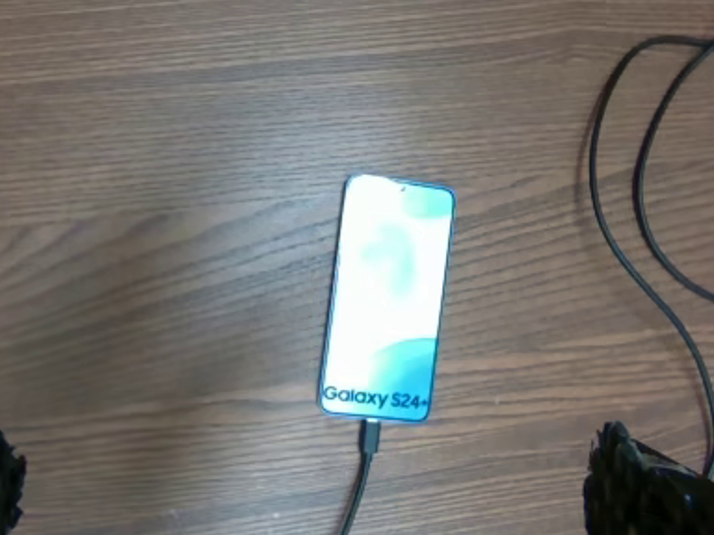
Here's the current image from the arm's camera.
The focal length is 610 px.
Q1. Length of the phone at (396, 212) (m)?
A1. 0.157 metres.

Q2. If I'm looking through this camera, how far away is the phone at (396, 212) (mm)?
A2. 402 millimetres.

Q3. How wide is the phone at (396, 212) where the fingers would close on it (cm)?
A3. 7.4 centimetres.

